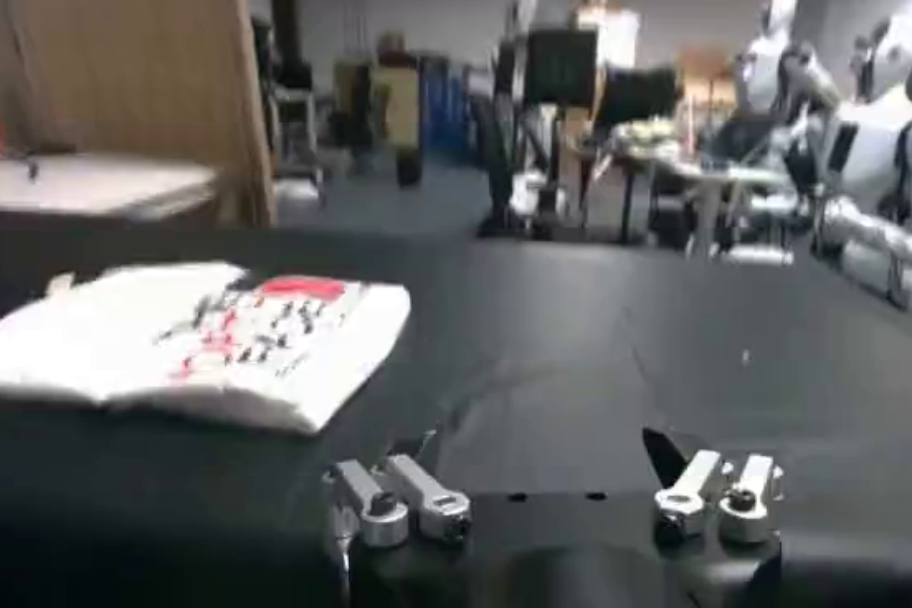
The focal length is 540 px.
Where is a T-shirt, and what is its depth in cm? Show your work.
Position in the image: (194, 341)
Endpoints: (7, 315), (382, 362)
Size in the image = √((382 - 7)² + (362 - 315)²) = 378 px
Real size ≈ 30.5 cm
Distance = focal length · real size / size in the image = 540 · 30.5 / 378 = 43.6 cm
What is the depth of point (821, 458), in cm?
37.0
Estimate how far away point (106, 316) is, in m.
0.441
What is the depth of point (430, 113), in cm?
727.2
